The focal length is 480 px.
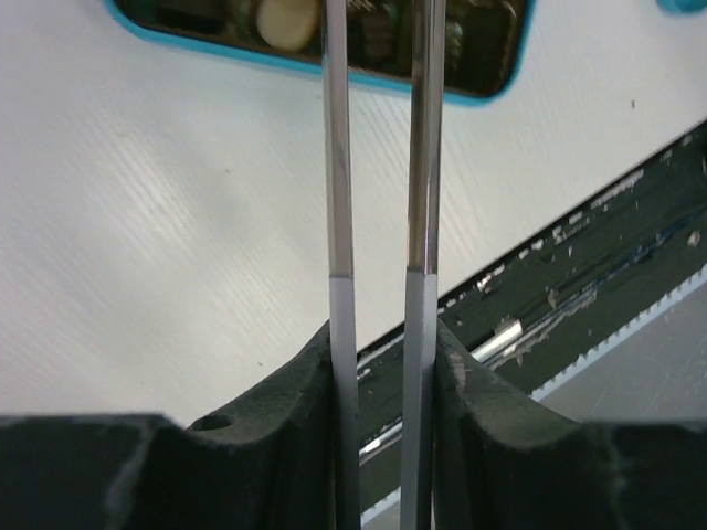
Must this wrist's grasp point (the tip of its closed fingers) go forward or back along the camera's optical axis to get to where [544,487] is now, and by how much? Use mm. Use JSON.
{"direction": "back", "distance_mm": 107}

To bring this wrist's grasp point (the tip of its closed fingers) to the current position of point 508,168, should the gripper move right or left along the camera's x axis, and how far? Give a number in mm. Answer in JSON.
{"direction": "right", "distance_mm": 92}

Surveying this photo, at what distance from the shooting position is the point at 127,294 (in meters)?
0.278

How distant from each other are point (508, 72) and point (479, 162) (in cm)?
7.7

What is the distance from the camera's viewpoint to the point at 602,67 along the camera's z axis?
0.297m

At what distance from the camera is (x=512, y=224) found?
12.58 inches

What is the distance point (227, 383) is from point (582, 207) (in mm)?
272

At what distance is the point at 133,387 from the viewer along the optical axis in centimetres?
29.7

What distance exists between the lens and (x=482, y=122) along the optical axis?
29.1 cm

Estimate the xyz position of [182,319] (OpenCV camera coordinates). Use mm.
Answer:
(-100, 32, 290)

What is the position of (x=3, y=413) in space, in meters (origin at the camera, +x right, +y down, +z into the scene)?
(-0.198, 0.084, 0.284)

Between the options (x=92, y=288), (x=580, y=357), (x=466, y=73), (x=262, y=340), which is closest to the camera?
(x=466, y=73)

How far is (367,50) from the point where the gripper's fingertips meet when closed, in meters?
0.154

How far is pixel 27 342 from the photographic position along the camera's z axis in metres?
0.274

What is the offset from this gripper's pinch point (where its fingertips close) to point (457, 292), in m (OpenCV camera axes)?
(0.063, 0.000, 0.178)

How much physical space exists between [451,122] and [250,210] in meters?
0.131

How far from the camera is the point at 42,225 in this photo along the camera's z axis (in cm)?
25.6

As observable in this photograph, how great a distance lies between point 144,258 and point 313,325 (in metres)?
0.106

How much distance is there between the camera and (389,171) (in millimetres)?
288

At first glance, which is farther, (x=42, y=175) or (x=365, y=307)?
(x=365, y=307)

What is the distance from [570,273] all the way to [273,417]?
31.9 cm

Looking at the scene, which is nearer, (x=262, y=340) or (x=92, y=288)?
(x=92, y=288)

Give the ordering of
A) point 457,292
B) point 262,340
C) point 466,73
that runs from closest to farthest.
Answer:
point 466,73, point 262,340, point 457,292

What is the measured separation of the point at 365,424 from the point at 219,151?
210mm

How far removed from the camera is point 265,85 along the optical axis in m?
0.257

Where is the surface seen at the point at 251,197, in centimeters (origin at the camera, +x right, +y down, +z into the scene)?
(-5.7, -3.8, 27.5)

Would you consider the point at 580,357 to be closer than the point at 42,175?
No
